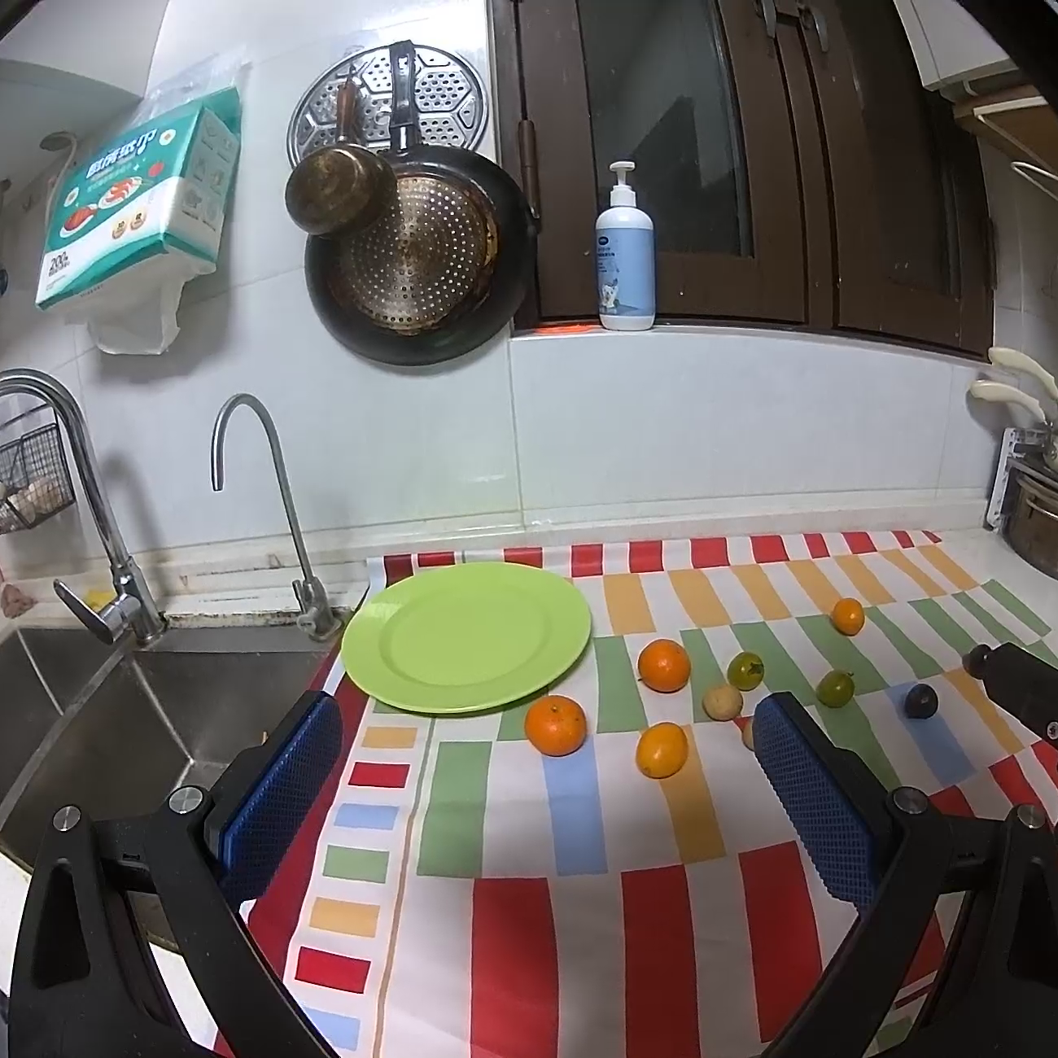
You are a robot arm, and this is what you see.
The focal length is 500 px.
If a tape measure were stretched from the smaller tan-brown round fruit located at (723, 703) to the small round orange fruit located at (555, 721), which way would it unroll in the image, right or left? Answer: Left
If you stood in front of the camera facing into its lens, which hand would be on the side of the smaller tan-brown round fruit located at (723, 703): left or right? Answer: Left
